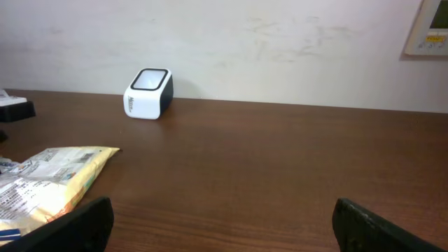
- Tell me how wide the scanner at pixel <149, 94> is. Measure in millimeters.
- 118 millimeters.
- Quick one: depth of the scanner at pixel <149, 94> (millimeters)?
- 514 millimeters.
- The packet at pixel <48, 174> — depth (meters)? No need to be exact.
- 0.32 meters.
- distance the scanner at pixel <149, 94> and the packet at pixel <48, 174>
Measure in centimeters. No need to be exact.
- 26 centimeters.
